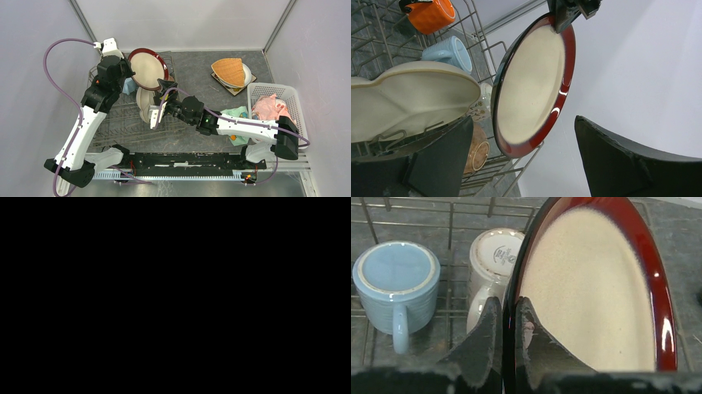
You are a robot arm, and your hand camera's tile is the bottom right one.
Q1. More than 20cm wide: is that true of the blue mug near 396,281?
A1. No.

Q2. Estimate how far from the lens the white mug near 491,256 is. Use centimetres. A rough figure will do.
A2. 40

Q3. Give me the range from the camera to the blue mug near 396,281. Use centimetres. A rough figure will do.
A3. 39

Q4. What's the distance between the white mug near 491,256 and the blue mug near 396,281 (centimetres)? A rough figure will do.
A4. 12

